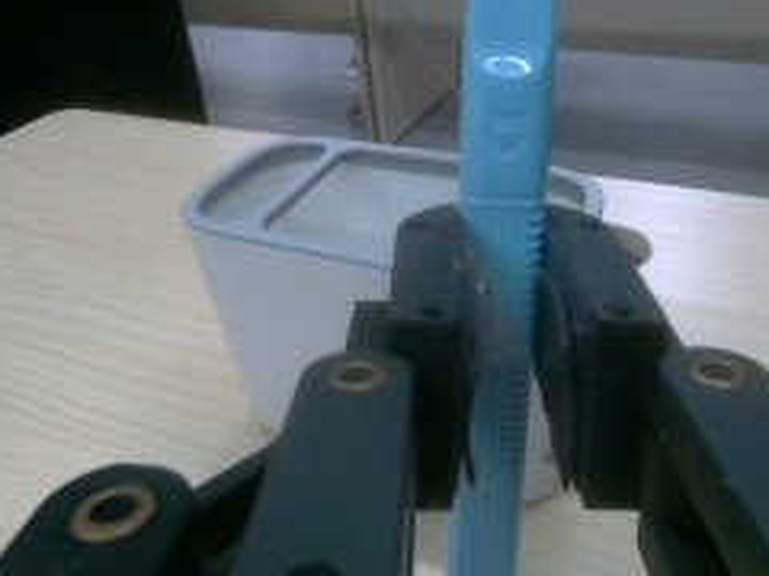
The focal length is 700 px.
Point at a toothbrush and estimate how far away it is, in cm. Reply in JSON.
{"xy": [507, 17], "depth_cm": 8.7}
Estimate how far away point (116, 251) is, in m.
0.451
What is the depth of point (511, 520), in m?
0.103
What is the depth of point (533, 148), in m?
0.091
